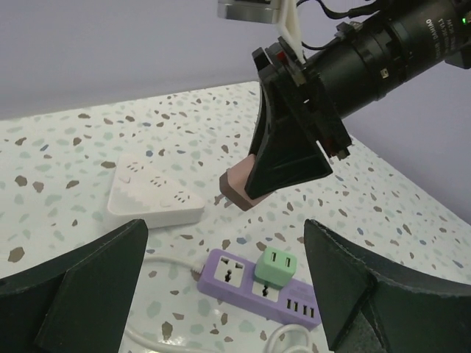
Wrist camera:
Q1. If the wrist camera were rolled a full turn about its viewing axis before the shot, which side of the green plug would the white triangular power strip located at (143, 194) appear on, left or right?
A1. Left

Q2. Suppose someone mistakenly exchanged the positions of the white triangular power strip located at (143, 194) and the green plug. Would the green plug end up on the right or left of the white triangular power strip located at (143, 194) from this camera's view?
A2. Left

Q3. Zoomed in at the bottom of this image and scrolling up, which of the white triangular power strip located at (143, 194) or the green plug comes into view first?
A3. The green plug

